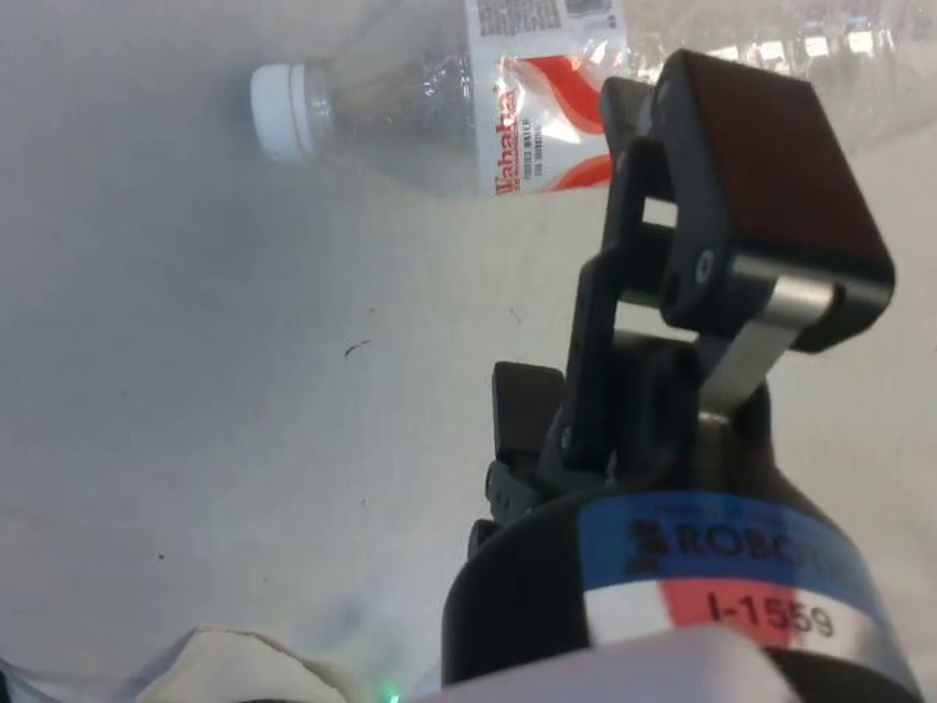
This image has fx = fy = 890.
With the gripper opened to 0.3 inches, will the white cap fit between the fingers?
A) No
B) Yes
A
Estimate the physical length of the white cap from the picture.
1.2 inches.
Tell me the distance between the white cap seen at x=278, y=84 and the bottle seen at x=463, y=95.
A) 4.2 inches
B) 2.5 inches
B
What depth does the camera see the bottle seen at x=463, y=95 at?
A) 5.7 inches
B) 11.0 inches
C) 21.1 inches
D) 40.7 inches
B
